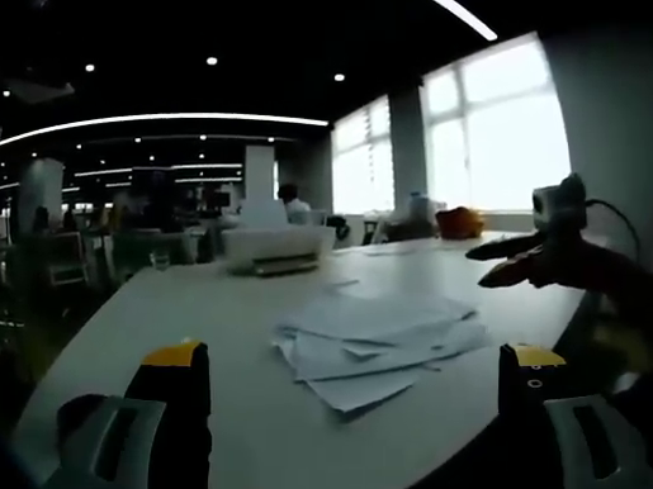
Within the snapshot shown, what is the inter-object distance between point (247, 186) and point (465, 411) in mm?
6183

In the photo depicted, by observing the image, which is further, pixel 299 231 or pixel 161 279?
pixel 299 231

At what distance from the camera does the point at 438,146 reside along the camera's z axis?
2.843 m

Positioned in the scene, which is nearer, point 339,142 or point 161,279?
point 161,279

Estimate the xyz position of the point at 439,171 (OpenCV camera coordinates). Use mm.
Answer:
(1335, -856, 2883)

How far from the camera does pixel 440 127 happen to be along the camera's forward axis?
9.000 ft

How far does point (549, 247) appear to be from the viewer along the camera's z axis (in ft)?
0.786

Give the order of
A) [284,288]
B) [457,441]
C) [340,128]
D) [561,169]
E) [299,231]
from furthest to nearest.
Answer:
[340,128] → [561,169] → [299,231] → [284,288] → [457,441]

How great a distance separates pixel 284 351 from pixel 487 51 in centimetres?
315.8

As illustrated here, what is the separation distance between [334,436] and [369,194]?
4189mm

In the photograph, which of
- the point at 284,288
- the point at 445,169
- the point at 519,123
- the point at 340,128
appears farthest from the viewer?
the point at 340,128

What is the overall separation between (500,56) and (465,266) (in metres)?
2.555

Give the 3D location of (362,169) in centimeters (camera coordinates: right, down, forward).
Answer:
(59.1, -126.6, 433.9)

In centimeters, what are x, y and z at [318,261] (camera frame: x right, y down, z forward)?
(-3.0, 6.7, 104.0)

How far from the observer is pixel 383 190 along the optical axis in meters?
3.913

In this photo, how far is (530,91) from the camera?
1.629 m

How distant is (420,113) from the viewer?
9.617ft

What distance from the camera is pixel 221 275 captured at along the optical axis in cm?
89.2

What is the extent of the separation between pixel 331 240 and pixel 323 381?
2.491 feet

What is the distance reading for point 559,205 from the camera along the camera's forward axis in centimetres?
22.7

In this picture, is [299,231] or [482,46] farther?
[482,46]

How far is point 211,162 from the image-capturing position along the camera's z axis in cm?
576.9

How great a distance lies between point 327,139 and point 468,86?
3.421m
